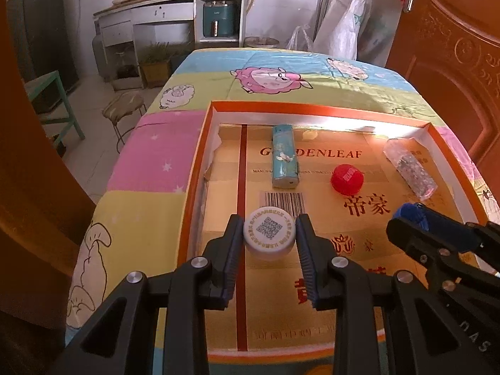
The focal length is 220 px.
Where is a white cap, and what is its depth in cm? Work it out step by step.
Pixel: (269, 230)
Endpoints: (269, 206), (269, 260)
Size in pixels = 260 - 206 = 54 px
True size ~ 3.0 cm
Distance = focal length * true size / size in pixels = 220 * 3.0 / 54 = 12.2 cm
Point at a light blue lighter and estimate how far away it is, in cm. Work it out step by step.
Pixel: (285, 163)
Endpoints: (272, 156), (296, 156)
Size in pixels = 296 - 272 = 24 px
True size ~ 2.1 cm
Distance = focal length * true size / size in pixels = 220 * 2.1 / 24 = 19.2 cm
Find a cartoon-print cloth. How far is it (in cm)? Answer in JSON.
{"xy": [133, 232], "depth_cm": 14.5}
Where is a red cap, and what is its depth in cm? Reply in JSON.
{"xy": [346, 179], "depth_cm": 18.3}
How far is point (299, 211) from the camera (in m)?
0.172
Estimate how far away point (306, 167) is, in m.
0.209
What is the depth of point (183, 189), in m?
0.181
